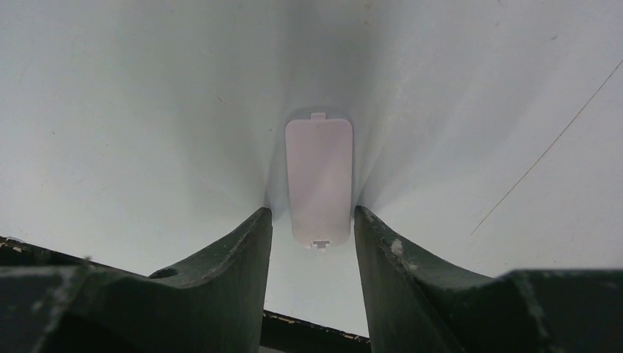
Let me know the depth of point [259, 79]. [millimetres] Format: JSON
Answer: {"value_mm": 121}
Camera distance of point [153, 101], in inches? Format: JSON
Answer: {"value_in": 4.9}
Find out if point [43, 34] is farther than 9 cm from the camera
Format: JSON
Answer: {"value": true}
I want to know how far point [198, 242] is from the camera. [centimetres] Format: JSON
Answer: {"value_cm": 16.1}
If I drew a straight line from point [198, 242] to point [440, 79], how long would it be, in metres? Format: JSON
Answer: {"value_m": 0.134}
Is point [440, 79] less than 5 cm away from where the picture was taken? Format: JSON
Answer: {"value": false}
